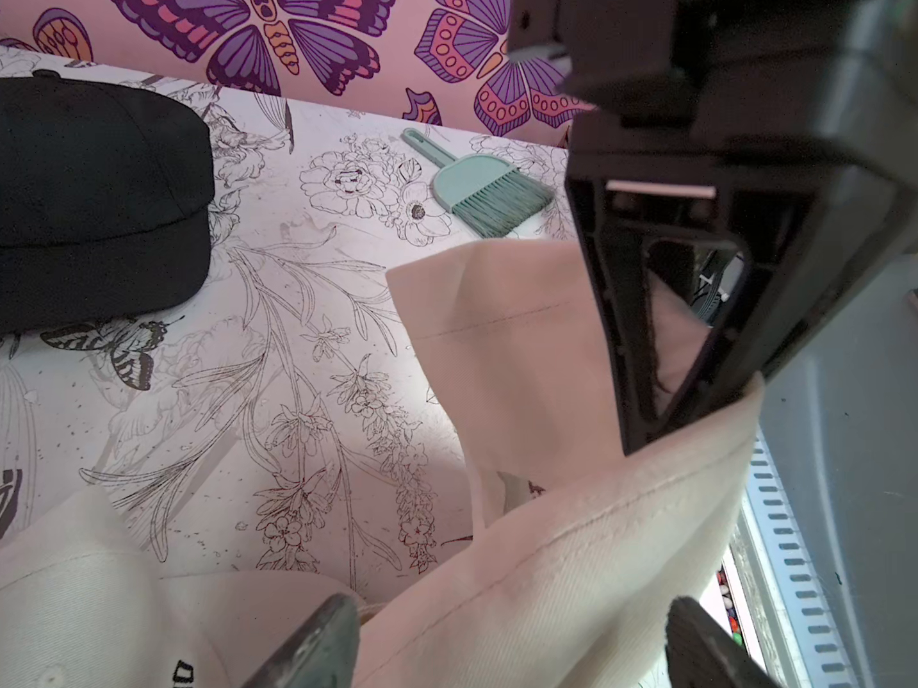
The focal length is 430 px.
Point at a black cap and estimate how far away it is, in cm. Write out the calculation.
Location: (68, 174)
Edge pixels: (55, 73), (79, 320)
Apparent span = √((79 − 55)² + (320 − 73)²) = 248 px
True span ≈ 19.7 cm
Distance from the camera = focal length × true span ÷ apparent span = 430 × 19.7 ÷ 248 = 34.2 cm
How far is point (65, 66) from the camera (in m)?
0.480
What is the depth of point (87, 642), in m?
0.162
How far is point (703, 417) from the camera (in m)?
0.105
